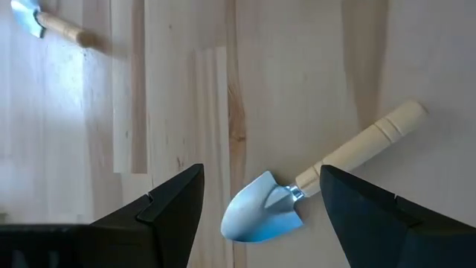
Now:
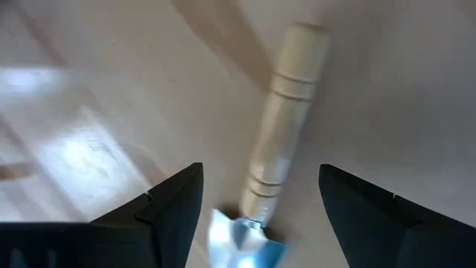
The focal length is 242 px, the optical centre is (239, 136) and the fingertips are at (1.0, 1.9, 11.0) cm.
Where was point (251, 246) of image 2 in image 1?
[275, 211]
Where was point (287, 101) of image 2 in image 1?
[381, 134]
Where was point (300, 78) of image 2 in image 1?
[397, 128]
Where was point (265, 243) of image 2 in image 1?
[288, 212]
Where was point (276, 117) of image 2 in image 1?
[368, 138]
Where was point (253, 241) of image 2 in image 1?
[281, 208]
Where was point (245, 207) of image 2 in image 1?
[299, 179]
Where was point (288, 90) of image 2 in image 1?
[386, 129]
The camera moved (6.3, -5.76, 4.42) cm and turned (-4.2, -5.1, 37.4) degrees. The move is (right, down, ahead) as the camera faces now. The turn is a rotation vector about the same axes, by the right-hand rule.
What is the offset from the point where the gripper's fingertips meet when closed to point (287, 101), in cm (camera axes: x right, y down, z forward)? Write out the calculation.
Match in image 1: (381, 134)
Lens distortion: small
With the camera's turn undone = (381, 134) rotated by (4.2, 5.1, -37.4) degrees = (374, 17)
Disparity in x = 374 - 287 = 87 px
Pixels from centre = 374 - 239 = 135 px
Depth = (focal length * move right - pixels from centre * move ahead) / disparity = (242 * 6.3 - 135 * 4.42) / 87 = (1524.6 - 596.7) / 87 = 927.9 / 87 = 10.7 cm
Right of the camera = (x - centre x) * depth / focal length = (287 - 239) * 10.7 / 242 = 2.1 cm
Down from the camera = (y - centre y) * depth / focal length = (101 - 136) * 10.7 / 242 = -1.5 cm
Offset = (right, down, depth) - fingertips = (2.1, -1.5, 10.7) - (1.0, 1.9, 11.0) = (1.1, -3.4, -0.3) cm
Between the fingers? no
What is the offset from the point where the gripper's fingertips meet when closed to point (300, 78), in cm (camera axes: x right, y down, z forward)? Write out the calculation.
Match in image 1: (397, 128)
Lens distortion: small
With the camera's turn undone = (397, 128) rotated by (4.2, 5.1, -37.4) degrees = (385, 1)
Disparity in x = 385 - 300 = 85 px
Pixels from centre = 385 - 239 = 146 px
Depth = (focal length * move right - pixels from centre * move ahead) / disparity = (242 * 6.3 - 146 * 4.42) / 85 = (1524.6 - 645.32) / 85 = 879.28 / 85 = 10.3 cm
Right of the camera = (x - centre x) * depth / focal length = (300 - 239) * 10.3 / 242 = 2.6 cm
Down from the camera = (y - centre y) * depth / focal length = (78 - 136) * 10.3 / 242 = -2.5 cm
Offset = (right, down, depth) - fingertips = (2.6, -2.5, 10.3) - (1.0, 1.9, 11.0) = (1.6, -4.4, -0.7) cm
Between the fingers? no
